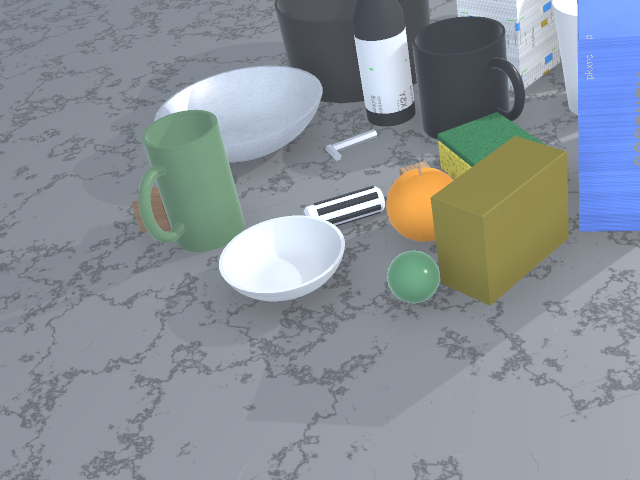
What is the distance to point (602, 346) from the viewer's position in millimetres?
613

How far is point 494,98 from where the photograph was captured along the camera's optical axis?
33.38 inches

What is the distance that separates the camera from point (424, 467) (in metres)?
0.555

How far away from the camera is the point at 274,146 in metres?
0.873

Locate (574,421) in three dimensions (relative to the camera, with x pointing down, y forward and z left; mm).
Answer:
(114, 565, -160)

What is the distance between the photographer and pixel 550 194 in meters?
0.674

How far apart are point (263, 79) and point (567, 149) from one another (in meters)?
0.346

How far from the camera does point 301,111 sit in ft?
3.105

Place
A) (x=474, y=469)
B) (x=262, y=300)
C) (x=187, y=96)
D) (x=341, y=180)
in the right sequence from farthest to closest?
(x=187, y=96)
(x=341, y=180)
(x=262, y=300)
(x=474, y=469)

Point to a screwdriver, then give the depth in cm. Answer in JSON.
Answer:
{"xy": [348, 206], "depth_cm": 77.4}

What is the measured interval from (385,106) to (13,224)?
389mm

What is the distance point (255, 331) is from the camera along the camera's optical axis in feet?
2.264

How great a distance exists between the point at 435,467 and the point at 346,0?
0.677m

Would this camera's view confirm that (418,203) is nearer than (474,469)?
No

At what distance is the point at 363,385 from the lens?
0.622 meters

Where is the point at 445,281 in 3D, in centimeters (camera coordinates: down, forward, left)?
(3.2, 69.2, -9.7)

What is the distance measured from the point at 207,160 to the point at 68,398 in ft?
0.728

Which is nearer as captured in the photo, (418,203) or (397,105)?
(418,203)

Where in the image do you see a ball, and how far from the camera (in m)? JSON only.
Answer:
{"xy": [413, 276], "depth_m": 0.659}
